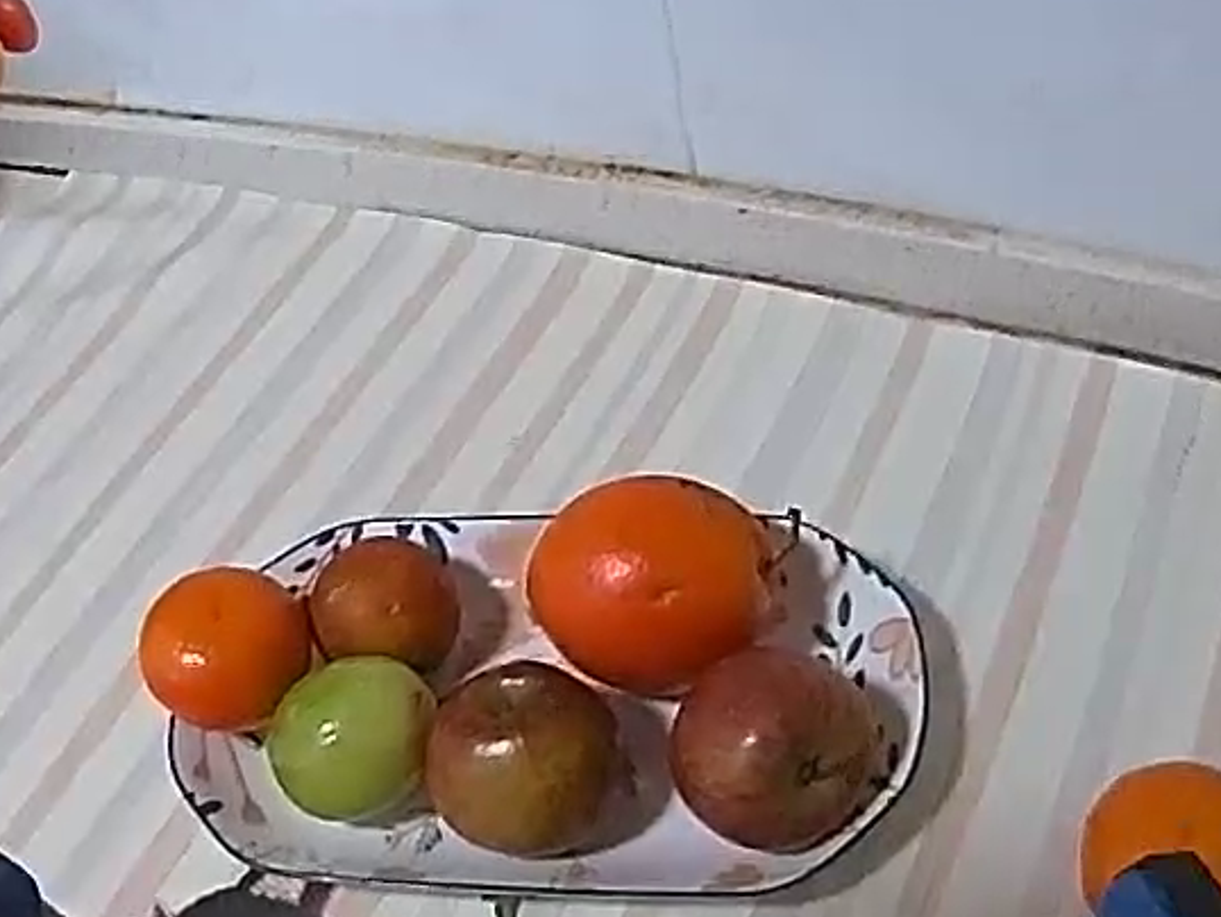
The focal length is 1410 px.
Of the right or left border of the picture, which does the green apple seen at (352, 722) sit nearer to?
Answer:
left
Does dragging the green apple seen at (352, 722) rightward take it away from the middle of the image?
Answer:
no
